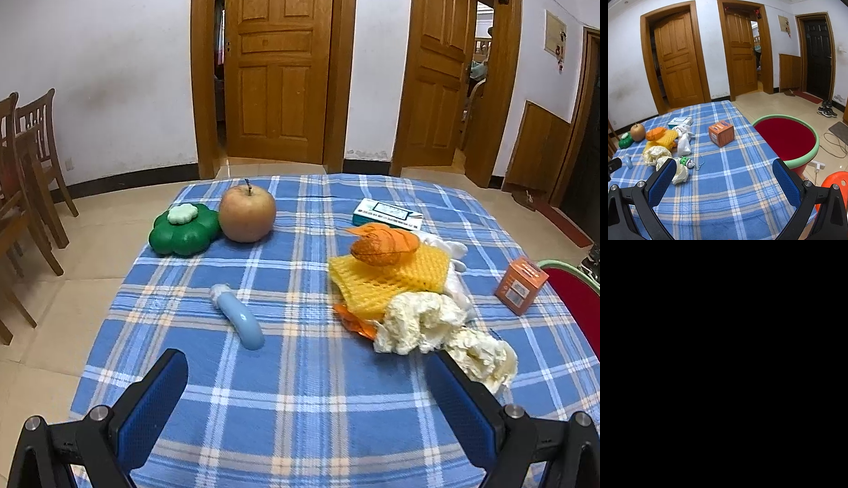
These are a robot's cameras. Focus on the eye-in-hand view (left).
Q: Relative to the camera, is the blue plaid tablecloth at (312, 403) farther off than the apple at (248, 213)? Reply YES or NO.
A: NO
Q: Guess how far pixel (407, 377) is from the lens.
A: 19.4 centimeters
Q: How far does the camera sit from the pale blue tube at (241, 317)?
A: 21.7 centimeters
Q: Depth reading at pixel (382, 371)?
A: 19.9 centimeters
